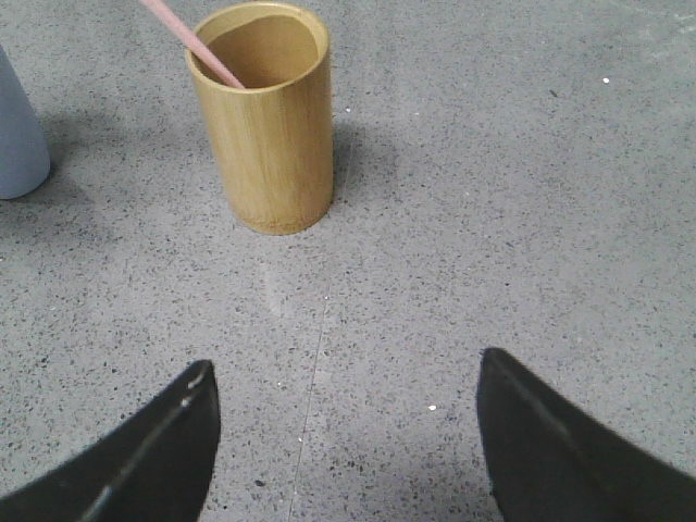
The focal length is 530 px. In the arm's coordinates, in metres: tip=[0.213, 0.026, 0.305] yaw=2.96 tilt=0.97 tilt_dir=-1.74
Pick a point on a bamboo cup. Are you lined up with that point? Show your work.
Bamboo cup: at (269, 127)
Going straight down, the gripper lands: below the picture
Gap right in the picture: about -0.048 m
Gap up in the picture: about 0.186 m
Picture right, in the arm's axes = (cos(yaw), sin(yaw)) = (cos(2.96), sin(2.96)) = (-0.984, 0.181)
Picture up, in the arm's axes = (-sin(yaw), cos(yaw)) = (-0.181, -0.984)
Move = gap right * picture right + gap up * picture up = -0.048 * (-0.984, 0.181) + 0.186 * (-0.181, -0.984) = (0.014, -0.192) m
Target = tip + move = (0.213, 0.026) + (0.014, -0.192) = (0.227, -0.166) m
Distance to move = sqrt(0.014^2 + (-0.192)^2) = 0.193 m
Lined up (within 0.02 m)? 0.193 >= 0.02, so no
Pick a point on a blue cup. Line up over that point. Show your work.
Blue cup: at (25, 160)
Going straight down, the gripper lands: below the picture
Gap right in the picture: about -0.232 m
Gap up in the picture: about 0.230 m
Picture right, in the arm's axes = (cos(yaw), sin(yaw)) = (cos(2.96), sin(2.96)) = (-0.984, 0.181)
Picture up, in the arm's axes = (-sin(yaw), cos(yaw)) = (-0.181, -0.984)
Move = gap right * picture right + gap up * picture up = -0.232 * (-0.984, 0.181) + 0.230 * (-0.181, -0.984) = (0.187, -0.268) m
Target = tip + move = (0.213, 0.026) + (0.187, -0.268) = (0.400, -0.242) m
Distance to move = sqrt(0.187^2 + (-0.268)^2) = 0.327 m
Lined up to begin with (within 0.02 m)? 0.327 >= 0.02, so no
